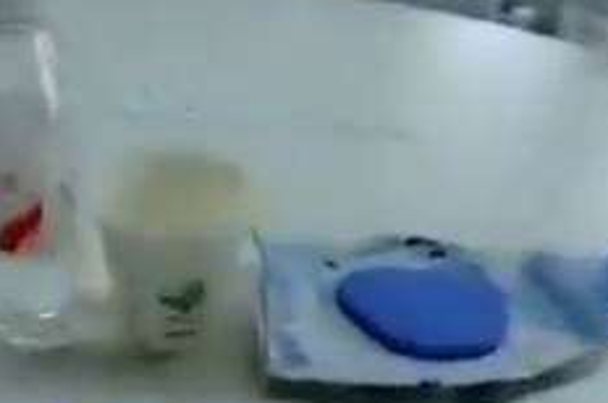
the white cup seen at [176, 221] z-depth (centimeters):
22.2
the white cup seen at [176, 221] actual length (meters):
0.094
